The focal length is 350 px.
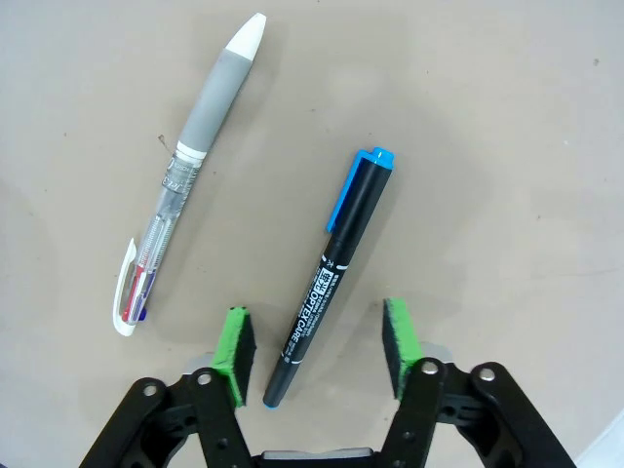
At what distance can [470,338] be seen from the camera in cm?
16.8

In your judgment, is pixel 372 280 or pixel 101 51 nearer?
pixel 101 51

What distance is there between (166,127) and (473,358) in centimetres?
18.6

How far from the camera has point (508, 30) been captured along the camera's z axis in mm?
109

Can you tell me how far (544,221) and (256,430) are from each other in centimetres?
19.0

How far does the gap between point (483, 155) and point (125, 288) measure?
0.529 feet

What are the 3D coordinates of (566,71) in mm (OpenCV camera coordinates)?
(114, -77, 116)

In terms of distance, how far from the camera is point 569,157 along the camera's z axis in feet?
0.434

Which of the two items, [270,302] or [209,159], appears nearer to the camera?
[209,159]

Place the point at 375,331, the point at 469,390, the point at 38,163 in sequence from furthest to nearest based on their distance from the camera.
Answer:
1. the point at 375,331
2. the point at 38,163
3. the point at 469,390

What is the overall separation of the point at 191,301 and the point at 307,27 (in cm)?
11.8

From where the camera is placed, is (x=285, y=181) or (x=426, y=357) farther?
(x=285, y=181)

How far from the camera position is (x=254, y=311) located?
150mm

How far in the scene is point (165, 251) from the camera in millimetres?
136

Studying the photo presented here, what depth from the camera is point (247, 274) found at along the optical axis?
14.2 cm

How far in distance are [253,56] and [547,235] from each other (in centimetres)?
15.4

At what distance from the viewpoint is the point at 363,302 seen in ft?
0.500

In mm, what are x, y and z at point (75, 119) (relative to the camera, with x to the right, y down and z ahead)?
(-93, -48, 110)

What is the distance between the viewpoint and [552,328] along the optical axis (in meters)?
0.174

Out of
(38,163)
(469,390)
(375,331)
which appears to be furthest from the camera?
(375,331)

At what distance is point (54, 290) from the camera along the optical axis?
5.42 inches

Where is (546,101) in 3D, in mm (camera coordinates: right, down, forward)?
(101, -61, 122)

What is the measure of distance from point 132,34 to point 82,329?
0.137 meters
